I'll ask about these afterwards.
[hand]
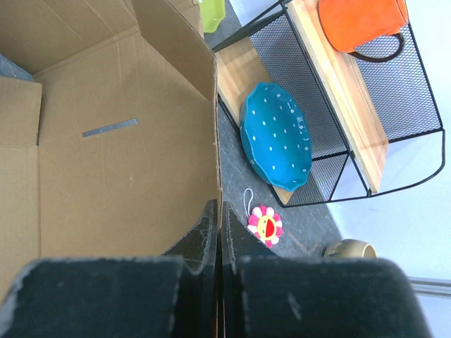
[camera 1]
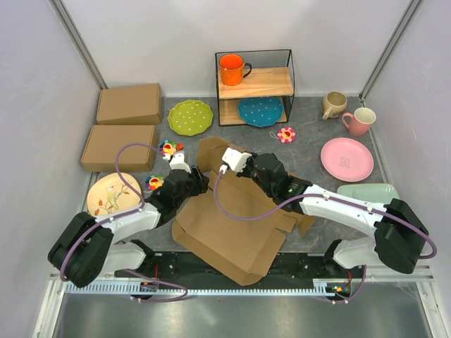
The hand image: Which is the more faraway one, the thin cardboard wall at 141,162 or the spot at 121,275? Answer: The thin cardboard wall at 141,162 is deeper.
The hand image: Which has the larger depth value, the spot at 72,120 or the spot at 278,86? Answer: The spot at 278,86, by depth.
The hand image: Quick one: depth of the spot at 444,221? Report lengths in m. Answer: About 0.544 m.
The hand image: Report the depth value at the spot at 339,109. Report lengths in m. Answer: I'd estimate 0.361 m.
